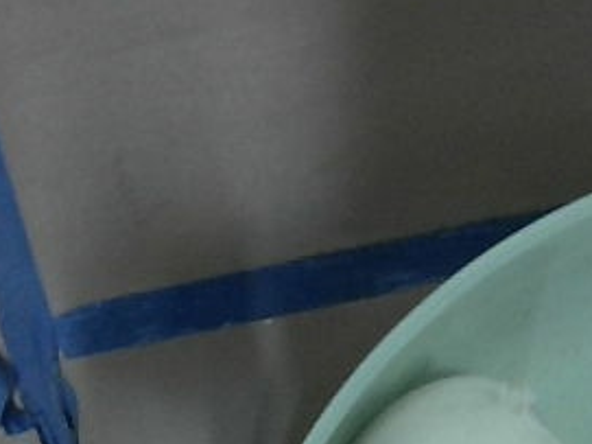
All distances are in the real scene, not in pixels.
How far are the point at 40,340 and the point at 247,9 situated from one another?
74 mm

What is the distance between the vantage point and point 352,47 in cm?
18.7

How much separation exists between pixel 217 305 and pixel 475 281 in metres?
0.052

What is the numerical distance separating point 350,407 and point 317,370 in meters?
0.021

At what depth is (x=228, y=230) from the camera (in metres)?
0.196

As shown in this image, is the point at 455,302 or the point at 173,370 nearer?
the point at 455,302

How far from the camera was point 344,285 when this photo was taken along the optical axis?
198 millimetres

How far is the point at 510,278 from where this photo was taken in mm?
181

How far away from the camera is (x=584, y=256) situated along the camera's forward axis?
183mm

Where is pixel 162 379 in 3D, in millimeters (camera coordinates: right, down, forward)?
(-26, 31, 204)

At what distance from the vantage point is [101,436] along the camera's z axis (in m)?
0.207

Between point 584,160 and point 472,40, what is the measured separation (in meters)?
0.032

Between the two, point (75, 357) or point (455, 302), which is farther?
point (75, 357)

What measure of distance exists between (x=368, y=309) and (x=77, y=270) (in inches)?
2.19

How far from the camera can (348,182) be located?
0.193m

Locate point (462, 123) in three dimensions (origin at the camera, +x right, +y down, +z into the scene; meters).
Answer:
(0.031, -0.018, 0.190)

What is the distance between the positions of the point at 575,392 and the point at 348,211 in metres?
0.057

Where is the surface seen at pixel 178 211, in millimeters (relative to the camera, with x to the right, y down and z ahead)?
(-22, -2, 195)

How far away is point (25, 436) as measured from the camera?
206mm

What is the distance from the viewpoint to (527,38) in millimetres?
186
